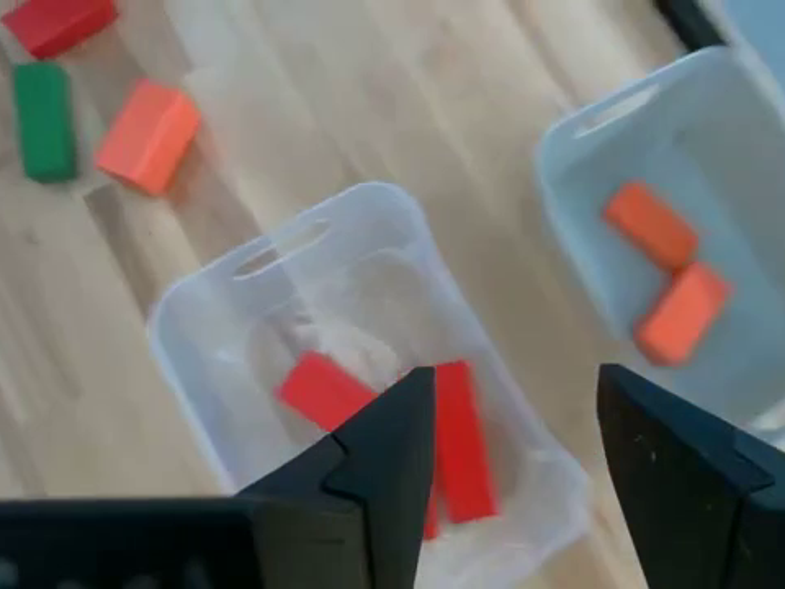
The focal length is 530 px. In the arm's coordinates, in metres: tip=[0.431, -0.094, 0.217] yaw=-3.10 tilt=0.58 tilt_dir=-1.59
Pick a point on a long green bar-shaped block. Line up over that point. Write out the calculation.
Long green bar-shaped block: at (46, 141)
Where the gripper would land: (477, 404)
Gap right in the picture ≈ -0.264 m
Gap up in the picture ≈ 0.155 m
Picture right, in the arm's axes = (cos(yaw), sin(yaw)) = (cos(-3.10), sin(-3.10)) = (-0.999, -0.042)
Picture up, in the arm's axes = (-sin(yaw), cos(yaw)) = (0.042, -0.999)
Move = gap right · picture right + gap up · picture up = -0.264 · (-0.999, -0.042) + 0.155 · (0.042, -0.999) = (0.270, -0.144) m
New position = tip + move = (0.431, -0.094) + (0.270, -0.144) = (0.701, -0.238) m
Length of the move = √(0.270² + (-0.144)²) = 0.306 m
Lined up before the move (within 0.02 m)? 0.306 ≥ 0.02, so no
